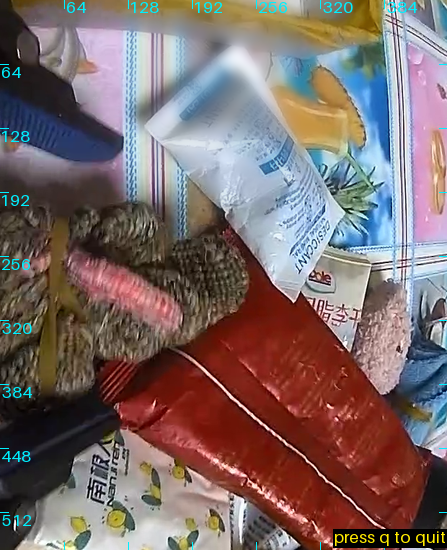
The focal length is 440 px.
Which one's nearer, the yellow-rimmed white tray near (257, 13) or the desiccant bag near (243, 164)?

The nearer one is the yellow-rimmed white tray.

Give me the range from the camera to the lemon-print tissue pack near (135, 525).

Roughly 10.8 centimeters from the viewpoint.

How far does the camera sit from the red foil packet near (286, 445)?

That's 14.2 centimeters.

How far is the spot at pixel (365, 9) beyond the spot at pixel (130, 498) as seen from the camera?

3.8 centimeters, approximately.

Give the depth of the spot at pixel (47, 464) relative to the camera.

Roughly 7.7 centimeters.

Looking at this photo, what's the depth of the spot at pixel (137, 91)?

14.4 centimeters or so.

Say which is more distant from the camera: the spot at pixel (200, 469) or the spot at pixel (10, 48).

The spot at pixel (200, 469) is deeper.

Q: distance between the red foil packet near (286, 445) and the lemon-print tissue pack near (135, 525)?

About 5.8 centimeters.

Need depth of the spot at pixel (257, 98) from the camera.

The camera is 15.5 centimeters from the spot at pixel (257, 98).

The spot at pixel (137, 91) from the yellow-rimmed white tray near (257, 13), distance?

Roughly 5.0 centimeters in a straight line.

